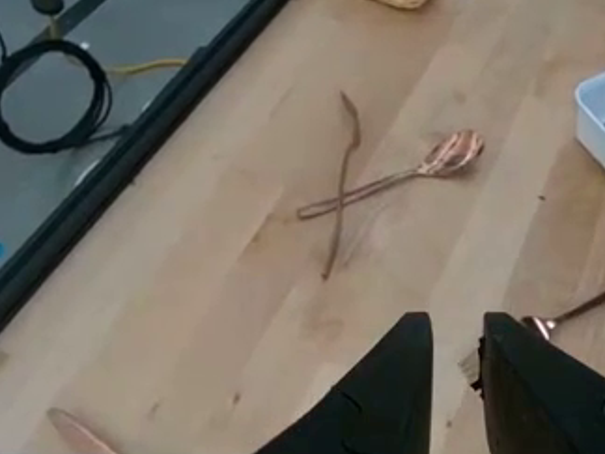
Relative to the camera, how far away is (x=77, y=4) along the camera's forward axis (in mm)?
2035

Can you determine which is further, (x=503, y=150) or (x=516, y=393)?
(x=503, y=150)

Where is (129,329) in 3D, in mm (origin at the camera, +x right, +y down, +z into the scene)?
(-115, 71, 438)

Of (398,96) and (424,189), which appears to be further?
(398,96)

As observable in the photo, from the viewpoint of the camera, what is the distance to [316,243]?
1.509 ft

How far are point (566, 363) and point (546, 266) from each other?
0.382m

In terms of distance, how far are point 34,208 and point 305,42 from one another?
4.003ft

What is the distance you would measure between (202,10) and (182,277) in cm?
168.4

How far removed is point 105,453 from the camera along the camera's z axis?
0.389 metres

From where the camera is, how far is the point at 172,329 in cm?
43.4

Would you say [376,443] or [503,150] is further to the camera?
[503,150]

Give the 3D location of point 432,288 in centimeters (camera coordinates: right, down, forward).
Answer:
(9.5, 4.5, 43.1)

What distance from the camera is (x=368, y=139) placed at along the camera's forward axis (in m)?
0.511

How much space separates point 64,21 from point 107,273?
1.766 m

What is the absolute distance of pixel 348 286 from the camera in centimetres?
43.8

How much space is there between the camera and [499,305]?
1.370 ft

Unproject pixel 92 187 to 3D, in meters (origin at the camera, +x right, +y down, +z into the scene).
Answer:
(-0.154, -0.029, 0.487)

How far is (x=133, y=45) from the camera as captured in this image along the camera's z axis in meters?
1.907

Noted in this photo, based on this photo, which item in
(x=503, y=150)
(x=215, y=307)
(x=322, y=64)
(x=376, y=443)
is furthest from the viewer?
(x=322, y=64)

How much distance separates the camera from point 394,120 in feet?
1.707

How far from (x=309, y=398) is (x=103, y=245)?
0.195m

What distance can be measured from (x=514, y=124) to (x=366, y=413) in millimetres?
486

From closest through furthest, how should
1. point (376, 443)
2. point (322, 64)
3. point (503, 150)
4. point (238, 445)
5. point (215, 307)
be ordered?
point (376, 443) < point (238, 445) < point (215, 307) < point (503, 150) < point (322, 64)
